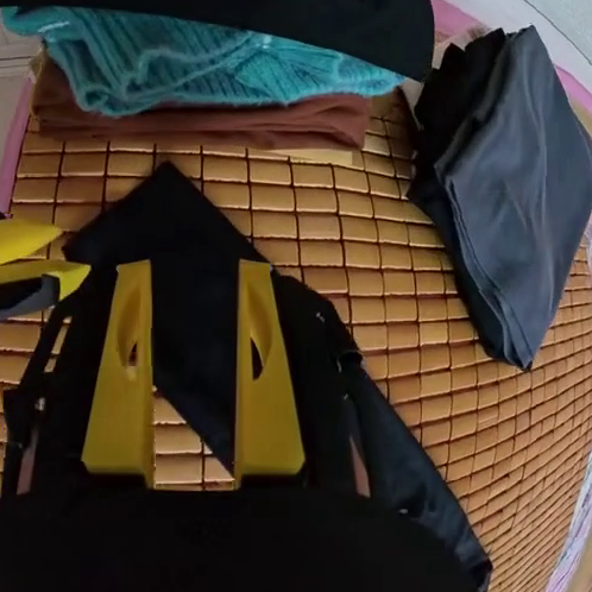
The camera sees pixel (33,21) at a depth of 10.9 cm.
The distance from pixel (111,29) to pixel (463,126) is 27.7 cm.
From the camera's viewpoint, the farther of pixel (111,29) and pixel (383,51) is pixel (383,51).
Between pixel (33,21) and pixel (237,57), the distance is 13.0 cm.
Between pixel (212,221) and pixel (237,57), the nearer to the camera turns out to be pixel (237,57).
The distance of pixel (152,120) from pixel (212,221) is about 8.9 cm.
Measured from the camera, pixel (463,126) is 25.6 cm away.
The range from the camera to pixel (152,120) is 19.8 cm.
